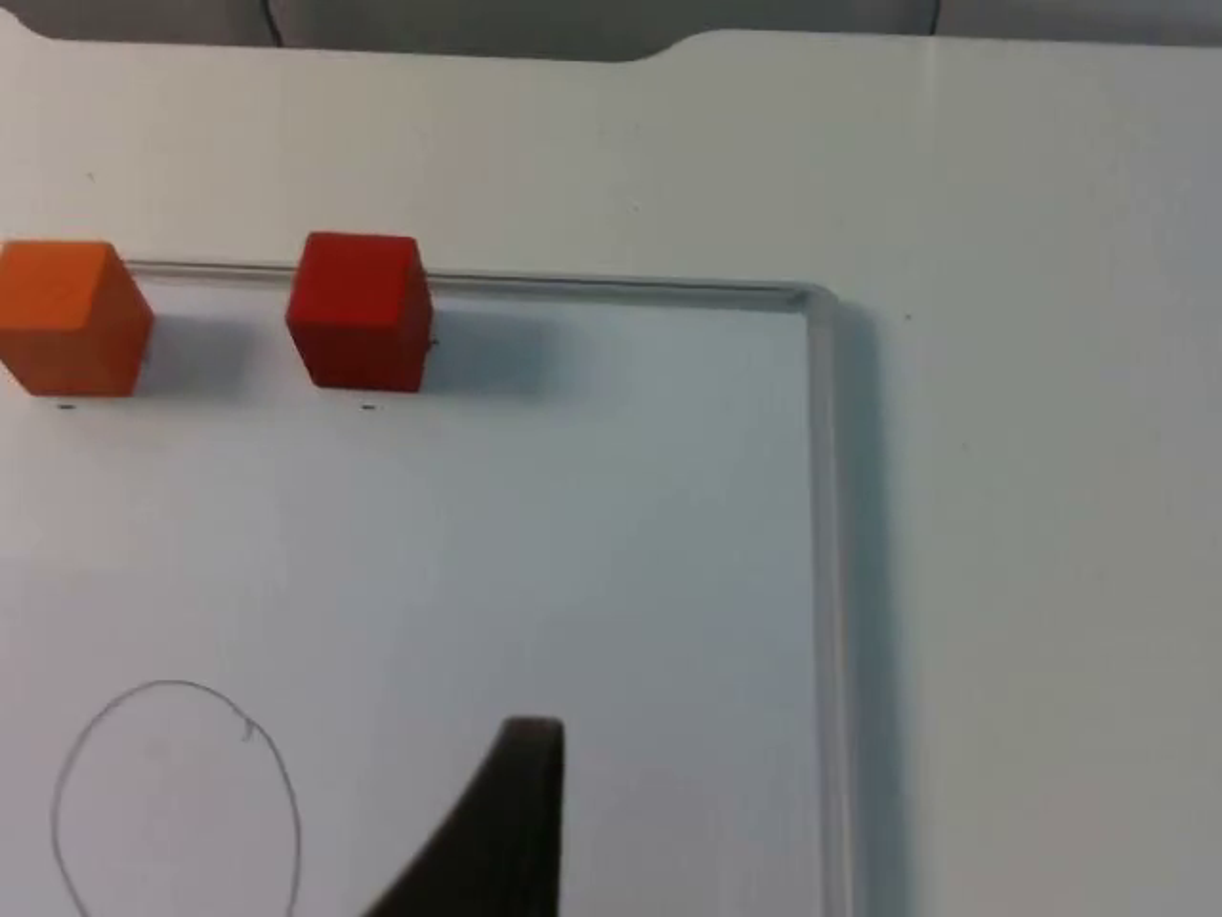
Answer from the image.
Were this image turned on its side clockwise, would the red cube located at (358, 304) be shown above or below the orange cube located at (73, 310)?
=> below
Were the orange cube located at (73, 310) and the red cube located at (358, 304) swapped, would the camera then see the red cube located at (358, 304) to the left or right of the orange cube located at (73, 310)?
=> left
